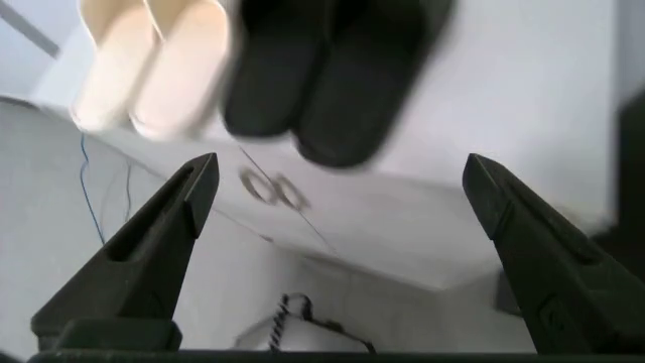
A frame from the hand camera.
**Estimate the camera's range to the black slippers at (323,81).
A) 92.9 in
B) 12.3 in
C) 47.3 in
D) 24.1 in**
B) 12.3 in

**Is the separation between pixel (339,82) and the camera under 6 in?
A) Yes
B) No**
B) No

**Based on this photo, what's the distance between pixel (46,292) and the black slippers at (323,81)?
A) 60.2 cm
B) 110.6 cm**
B) 110.6 cm

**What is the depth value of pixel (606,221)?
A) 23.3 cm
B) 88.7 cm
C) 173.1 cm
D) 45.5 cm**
A) 23.3 cm

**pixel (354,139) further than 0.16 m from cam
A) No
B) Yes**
B) Yes

